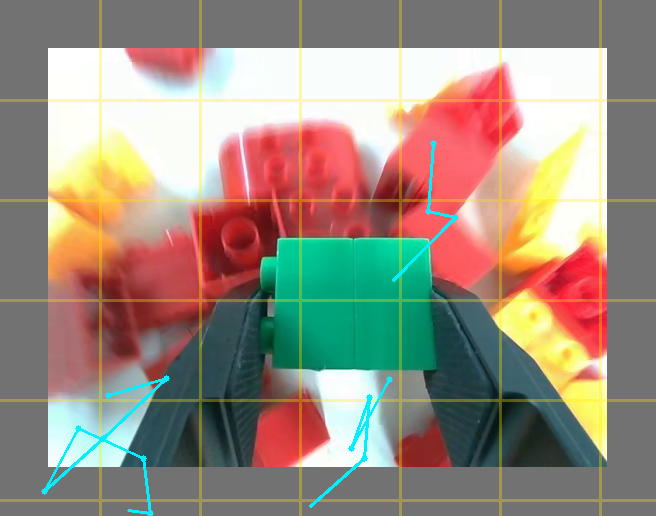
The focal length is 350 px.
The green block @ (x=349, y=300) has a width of 1.9 centimeters.
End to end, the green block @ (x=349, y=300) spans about 3.3 centimeters.
